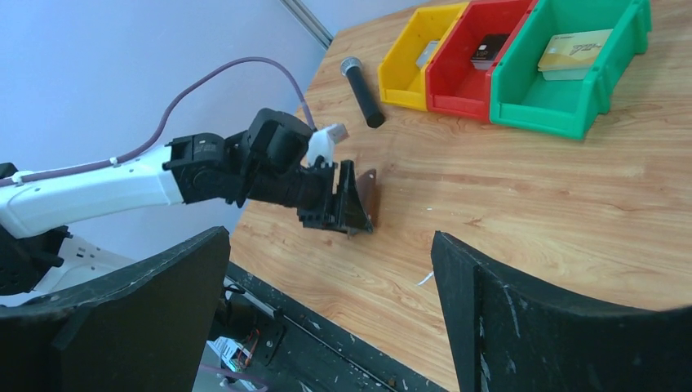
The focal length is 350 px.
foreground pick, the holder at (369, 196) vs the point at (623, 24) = The point at (623, 24).
